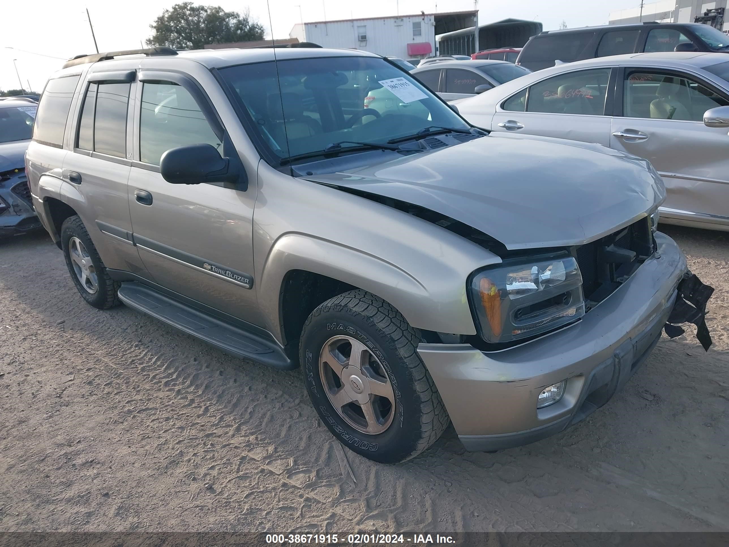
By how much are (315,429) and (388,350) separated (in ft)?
2.94

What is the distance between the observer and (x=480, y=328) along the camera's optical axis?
2.09m

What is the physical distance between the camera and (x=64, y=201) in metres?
4.15

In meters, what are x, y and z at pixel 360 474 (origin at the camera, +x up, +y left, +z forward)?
(-0.92, 0.02, 2.61)

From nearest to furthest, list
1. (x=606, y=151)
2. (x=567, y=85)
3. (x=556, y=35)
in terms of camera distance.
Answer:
(x=606, y=151)
(x=567, y=85)
(x=556, y=35)

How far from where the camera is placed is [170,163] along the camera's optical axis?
256 centimetres

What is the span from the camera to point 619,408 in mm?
2875

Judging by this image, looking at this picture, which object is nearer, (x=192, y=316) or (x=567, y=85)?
(x=192, y=316)

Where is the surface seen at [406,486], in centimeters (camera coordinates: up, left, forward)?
(-94, -19, 250)

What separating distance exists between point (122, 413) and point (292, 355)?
3.71 ft

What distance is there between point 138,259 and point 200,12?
5063 centimetres

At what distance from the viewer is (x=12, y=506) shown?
2.61 meters

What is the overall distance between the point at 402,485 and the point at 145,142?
2400 mm

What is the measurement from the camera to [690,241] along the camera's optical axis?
4.93m

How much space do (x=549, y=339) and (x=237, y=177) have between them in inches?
63.0

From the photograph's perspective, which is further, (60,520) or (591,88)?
(591,88)

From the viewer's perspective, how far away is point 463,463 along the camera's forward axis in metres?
2.63

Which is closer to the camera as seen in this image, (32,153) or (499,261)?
(499,261)

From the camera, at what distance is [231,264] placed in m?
2.92

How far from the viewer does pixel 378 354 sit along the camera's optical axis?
2.35 metres

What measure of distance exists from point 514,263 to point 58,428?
2.64 meters

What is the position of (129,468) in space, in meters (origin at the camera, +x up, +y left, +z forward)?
(-0.95, 1.15, 2.78)

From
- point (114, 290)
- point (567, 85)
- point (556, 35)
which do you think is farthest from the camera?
point (556, 35)
